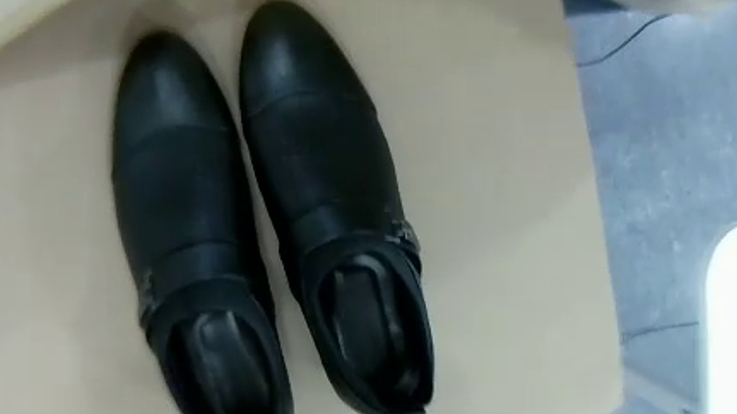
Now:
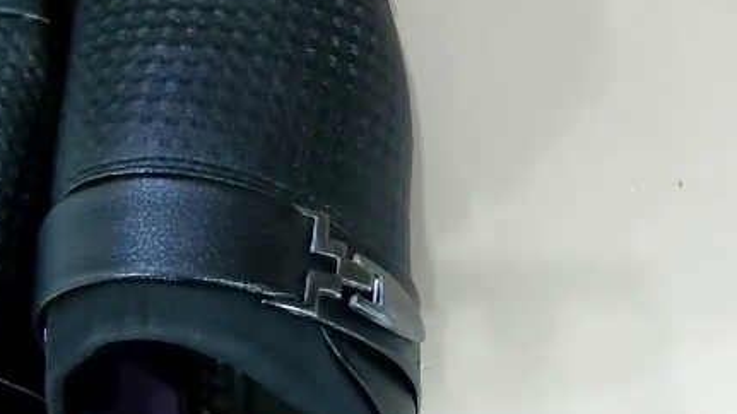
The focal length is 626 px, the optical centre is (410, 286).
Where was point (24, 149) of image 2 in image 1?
[240, 191]
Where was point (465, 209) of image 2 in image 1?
[412, 203]
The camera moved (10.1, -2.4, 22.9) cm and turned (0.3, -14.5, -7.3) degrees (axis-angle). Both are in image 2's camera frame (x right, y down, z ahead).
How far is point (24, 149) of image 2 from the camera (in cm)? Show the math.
Match in image 1: (240, 191)
Lens distortion: too large to triangulate
Depth by eye: about 14.0 cm
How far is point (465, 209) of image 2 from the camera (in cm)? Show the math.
Match in image 1: (412, 203)
Lens distortion: small
Without the rotation = (412, 203) rotated by (-0.3, 14.5, 7.3) degrees = (584, 215)
Shift in x = 584 - 465 = 119 px
Pixels from centre = 584 - 410 = 174 px
Depth = (focal length * move right - pixels from centre * move ahead) / shift = (626 * 10.1 - 174 * 22.9) / 119 = (6322.6 - 3984.6) / 119 = 2338 / 119 = 19.6 cm
